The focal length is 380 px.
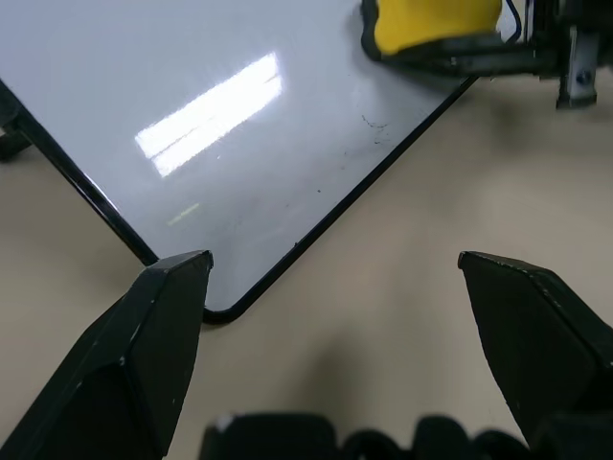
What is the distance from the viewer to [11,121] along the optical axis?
0.108m

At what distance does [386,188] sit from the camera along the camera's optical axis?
187mm

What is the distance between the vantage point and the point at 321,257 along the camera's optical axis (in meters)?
0.162

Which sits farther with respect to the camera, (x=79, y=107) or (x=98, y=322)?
(x=79, y=107)

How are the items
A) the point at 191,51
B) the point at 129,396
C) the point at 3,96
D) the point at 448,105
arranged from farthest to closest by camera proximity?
the point at 448,105 → the point at 191,51 → the point at 3,96 → the point at 129,396

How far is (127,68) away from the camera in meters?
0.130

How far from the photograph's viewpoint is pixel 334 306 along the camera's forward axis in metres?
0.149

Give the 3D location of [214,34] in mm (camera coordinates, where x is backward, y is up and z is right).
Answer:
(-145, 76, -36)

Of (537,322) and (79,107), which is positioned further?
(79,107)

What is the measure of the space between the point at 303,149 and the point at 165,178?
56mm

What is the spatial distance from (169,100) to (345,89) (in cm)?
7.7

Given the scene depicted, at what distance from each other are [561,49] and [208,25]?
0.153m

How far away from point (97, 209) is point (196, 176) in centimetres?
3.4

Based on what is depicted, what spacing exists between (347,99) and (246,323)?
0.107m

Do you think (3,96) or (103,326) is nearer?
(103,326)

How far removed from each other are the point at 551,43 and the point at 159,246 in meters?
0.187

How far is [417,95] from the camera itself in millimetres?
189

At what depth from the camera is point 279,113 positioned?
15.4 cm

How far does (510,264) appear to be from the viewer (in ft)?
0.272

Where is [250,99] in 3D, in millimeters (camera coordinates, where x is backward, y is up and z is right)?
(-149, 52, -22)

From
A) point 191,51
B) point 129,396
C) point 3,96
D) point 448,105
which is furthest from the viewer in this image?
point 448,105

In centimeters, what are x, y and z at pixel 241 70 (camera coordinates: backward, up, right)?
(-14.9, 6.4, -2.6)

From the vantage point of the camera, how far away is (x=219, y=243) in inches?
5.40
